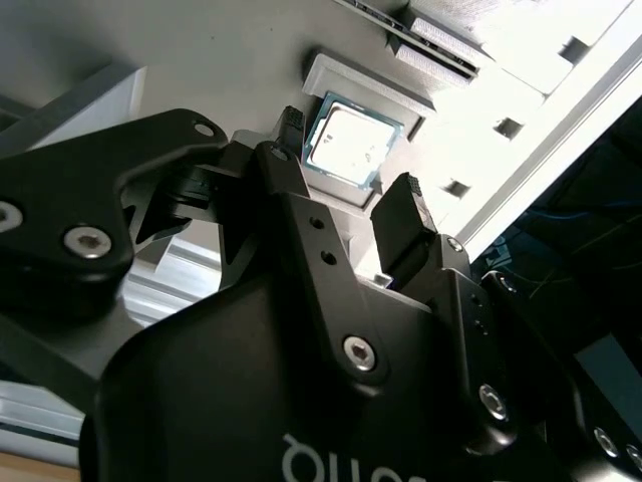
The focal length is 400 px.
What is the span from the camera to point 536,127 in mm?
195

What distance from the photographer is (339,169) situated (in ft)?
0.625

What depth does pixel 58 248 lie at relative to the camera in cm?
6.1

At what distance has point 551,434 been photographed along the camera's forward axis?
3.50 inches

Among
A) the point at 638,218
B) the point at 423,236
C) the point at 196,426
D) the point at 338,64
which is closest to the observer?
the point at 196,426

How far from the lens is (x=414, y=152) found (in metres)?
0.200

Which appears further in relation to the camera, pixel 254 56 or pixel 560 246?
pixel 560 246

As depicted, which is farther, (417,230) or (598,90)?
(598,90)

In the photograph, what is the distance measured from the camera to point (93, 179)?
2.97 inches

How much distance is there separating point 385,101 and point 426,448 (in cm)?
14.4

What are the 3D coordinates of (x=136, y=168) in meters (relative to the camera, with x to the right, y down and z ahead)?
(-0.039, -0.015, 0.084)

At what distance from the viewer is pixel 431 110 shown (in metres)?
0.172

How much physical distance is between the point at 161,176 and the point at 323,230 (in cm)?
4.0

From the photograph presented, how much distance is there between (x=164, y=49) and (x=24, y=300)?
0.146 m

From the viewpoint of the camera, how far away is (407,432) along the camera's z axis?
0.225 feet

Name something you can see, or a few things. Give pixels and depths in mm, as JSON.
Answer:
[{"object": "cpu", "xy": [352, 142], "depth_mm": 181}]

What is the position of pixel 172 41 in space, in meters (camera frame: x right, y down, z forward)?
(-0.063, -0.085, 0.170)
